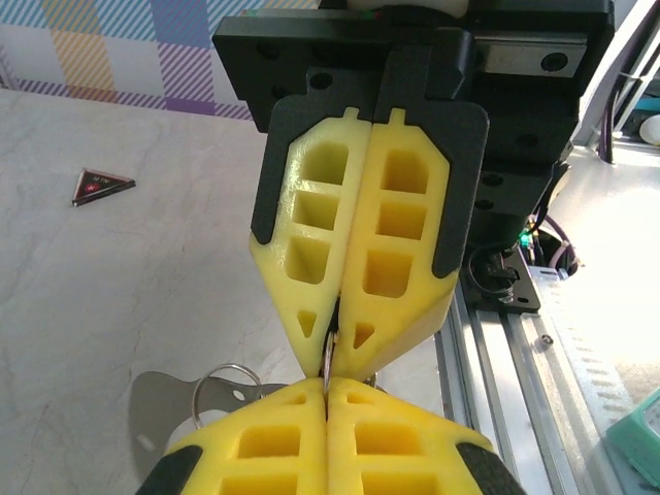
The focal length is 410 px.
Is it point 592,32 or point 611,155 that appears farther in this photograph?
point 611,155

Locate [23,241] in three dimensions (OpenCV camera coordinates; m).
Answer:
(-0.292, -0.007, 0.389)

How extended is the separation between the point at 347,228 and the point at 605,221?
55.4 centimetres

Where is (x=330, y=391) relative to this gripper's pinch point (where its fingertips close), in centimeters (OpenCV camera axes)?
(0.0, -0.6, -1.1)

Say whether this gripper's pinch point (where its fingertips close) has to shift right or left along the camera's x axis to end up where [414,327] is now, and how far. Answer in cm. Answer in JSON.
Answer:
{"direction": "right", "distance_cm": 1.9}

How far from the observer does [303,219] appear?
10.3 cm

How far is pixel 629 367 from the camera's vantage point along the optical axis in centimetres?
34.5

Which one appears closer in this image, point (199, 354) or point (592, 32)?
point (592, 32)

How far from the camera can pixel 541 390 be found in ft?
1.051

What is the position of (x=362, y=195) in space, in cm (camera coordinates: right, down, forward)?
(0.9, -1.3, 9.5)

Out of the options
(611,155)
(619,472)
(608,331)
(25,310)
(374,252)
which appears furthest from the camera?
(611,155)

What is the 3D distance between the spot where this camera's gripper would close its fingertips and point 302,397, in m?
0.014

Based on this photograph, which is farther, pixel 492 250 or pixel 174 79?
pixel 174 79

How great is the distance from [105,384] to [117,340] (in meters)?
0.038

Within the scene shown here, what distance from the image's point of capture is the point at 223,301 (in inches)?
14.12

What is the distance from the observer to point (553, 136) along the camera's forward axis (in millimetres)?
116

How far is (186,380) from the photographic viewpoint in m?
0.300

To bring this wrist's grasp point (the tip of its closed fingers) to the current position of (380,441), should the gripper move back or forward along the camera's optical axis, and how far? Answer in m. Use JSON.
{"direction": "back", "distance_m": 0.020}

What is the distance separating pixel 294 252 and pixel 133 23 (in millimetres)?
704

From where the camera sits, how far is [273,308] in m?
0.358

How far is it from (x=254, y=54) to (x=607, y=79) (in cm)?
68.8

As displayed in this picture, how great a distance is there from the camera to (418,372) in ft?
1.062

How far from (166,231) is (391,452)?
1.290ft

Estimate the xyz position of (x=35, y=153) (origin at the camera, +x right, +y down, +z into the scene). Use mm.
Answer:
(-364, -121, 506)

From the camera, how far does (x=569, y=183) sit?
0.581 metres

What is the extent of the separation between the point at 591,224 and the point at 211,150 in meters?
0.504

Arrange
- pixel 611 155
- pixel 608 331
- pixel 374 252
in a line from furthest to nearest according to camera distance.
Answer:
pixel 611 155, pixel 608 331, pixel 374 252
